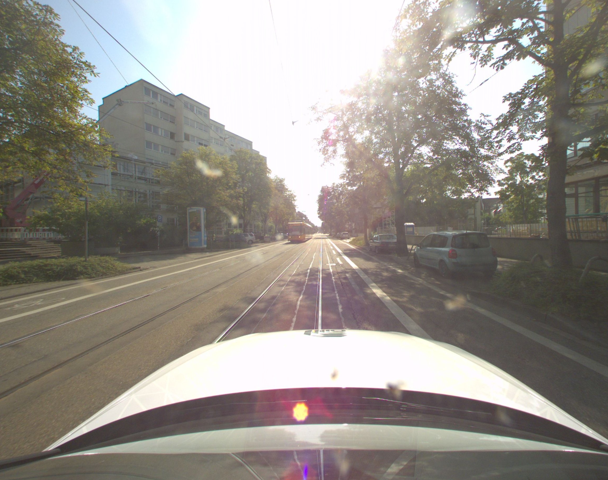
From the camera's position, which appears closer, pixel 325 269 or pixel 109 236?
pixel 325 269

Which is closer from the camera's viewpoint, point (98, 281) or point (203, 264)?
point (98, 281)

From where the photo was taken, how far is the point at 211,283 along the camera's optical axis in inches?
313

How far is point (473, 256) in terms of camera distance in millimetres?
7798

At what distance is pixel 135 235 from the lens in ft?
82.1

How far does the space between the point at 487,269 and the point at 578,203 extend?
18.3 metres

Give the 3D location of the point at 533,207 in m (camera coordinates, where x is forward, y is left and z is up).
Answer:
(43.68, -42.12, 5.87)

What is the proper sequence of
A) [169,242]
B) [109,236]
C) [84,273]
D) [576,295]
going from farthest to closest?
[169,242] → [109,236] → [84,273] → [576,295]

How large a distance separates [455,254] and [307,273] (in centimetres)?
506

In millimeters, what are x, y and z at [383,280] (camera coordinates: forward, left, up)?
(7907, -2524, -1247)

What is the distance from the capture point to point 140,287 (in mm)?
7785

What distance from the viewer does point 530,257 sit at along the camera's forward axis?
5499 mm

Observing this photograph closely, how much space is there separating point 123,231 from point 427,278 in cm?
2352

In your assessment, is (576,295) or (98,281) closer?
(576,295)

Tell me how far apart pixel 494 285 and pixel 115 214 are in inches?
873

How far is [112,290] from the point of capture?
296 inches

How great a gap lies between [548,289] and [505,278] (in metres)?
1.01

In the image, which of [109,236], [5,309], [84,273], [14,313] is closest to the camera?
[14,313]

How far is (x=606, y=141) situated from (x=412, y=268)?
22.3 ft

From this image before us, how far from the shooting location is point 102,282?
9.18m

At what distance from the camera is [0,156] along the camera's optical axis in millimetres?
11514

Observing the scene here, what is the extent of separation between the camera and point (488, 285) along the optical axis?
251 inches

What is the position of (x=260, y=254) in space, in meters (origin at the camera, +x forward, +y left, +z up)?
(17.76, 2.89, -1.01)
